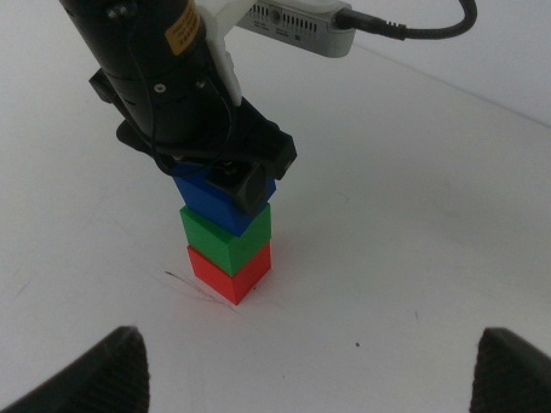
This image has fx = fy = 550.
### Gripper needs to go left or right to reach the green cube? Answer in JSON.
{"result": "left"}

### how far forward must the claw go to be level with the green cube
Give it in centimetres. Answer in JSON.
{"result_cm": 27.5}

